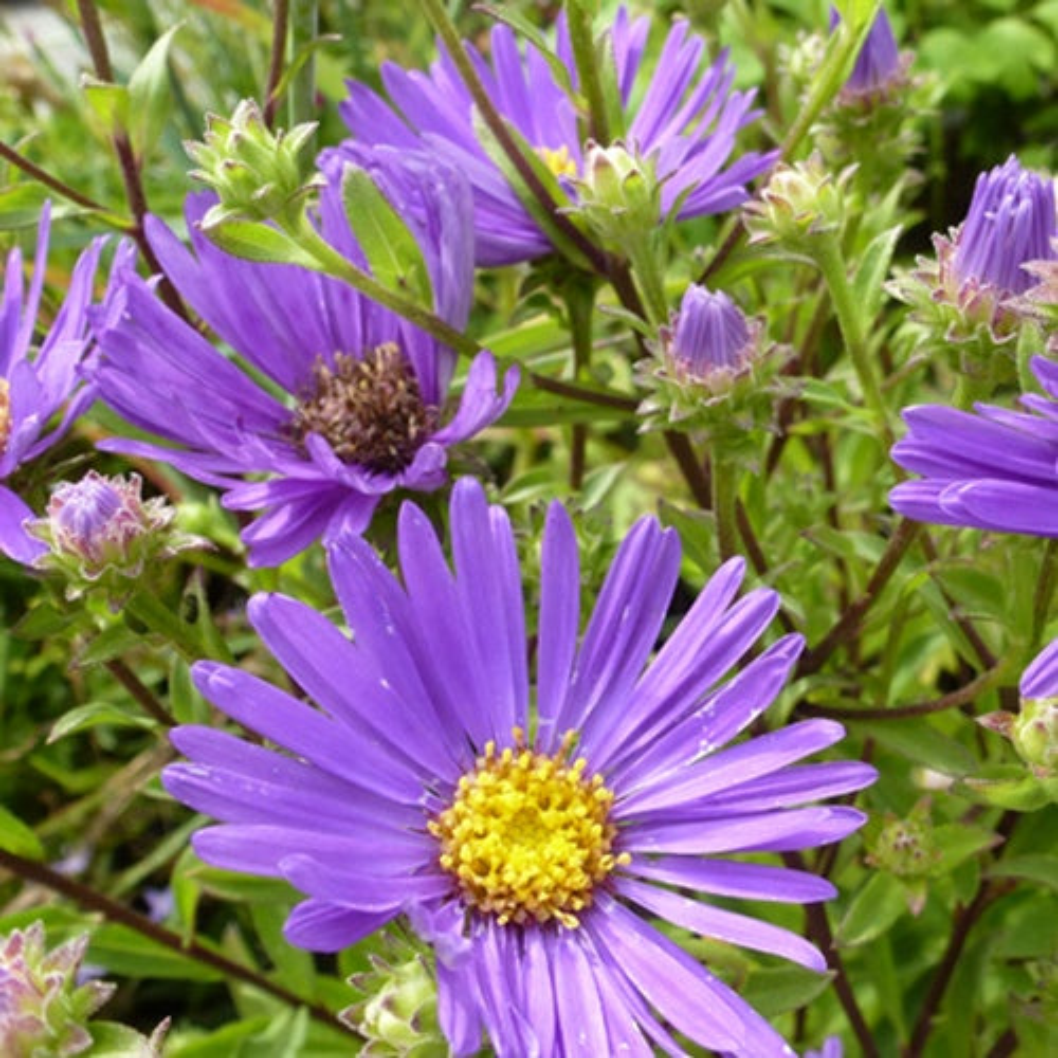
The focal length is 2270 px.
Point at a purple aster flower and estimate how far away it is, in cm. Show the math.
Location: (553, 130)
Edge pixels: (345, 121), (756, 113)
Apparent size = sqrt((756 - 345)**2 + (121 - 113)**2) = 411 px
True size ~ 3.7 cm
Distance = focal length * true size / apparent size = 2270 * 3.7 / 411 = 20.4 cm
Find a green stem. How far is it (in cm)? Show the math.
Location: (851, 324)
Edge pixels: (822, 233), (889, 445)
Apparent size = sqrt((889 - 822)**2 + (445 - 233)**2) = 222 px
True size ~ 1.8 cm
Distance = focal length * true size / apparent size = 2270 * 1.8 / 222 = 18.4 cm
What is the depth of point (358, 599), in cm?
16.4
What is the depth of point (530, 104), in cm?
21.8
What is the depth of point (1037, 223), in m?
0.17
